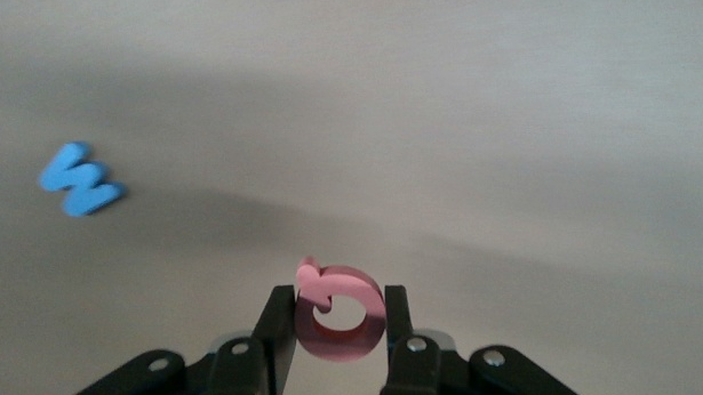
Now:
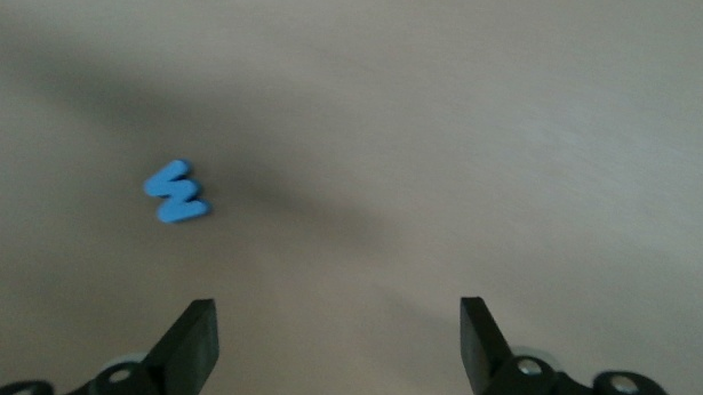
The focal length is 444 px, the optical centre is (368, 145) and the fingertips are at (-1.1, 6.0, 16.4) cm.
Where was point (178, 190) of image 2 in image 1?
[80, 178]
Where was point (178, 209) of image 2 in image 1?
[87, 198]
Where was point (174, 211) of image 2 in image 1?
[82, 202]
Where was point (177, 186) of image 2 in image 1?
[78, 173]
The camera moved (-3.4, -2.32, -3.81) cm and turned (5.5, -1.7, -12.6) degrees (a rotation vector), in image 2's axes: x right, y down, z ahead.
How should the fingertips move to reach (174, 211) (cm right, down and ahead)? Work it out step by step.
Same point in image 1: (82, 202)
Lens distortion: small
With the camera's turn undone = (82, 202) rotated by (-5.5, 1.7, 12.6) degrees = (87, 182)
Shift in x = 87 − 174 = -87 px
Pixels from centre = 87 − 368 = -281 px
Depth = (focal length × move right − pixels from centre × move ahead) / shift = (444 × (-3.4) − (-281) × (-3.81)) / (-87) = (-1509.6 − 1070.61) / (-87) = -2580.21 / (-87) = 29.7 cm
Right of the camera = (x − centre x) × depth / focal length = (174 − 368) × 29.7 / 444 = -13.0 cm
Down from the camera = (y − centre y) × depth / focal length = (211 − 145) × 29.7 / 444 = 4.4 cm
Offset = (right, down, depth) − fingertips = (-13.0, 4.4, 29.7) − (-1.1, 6.0, 16.4) = (-11.9, -1.6, 13.3) cm
Would closing now pinch that exact spot? no
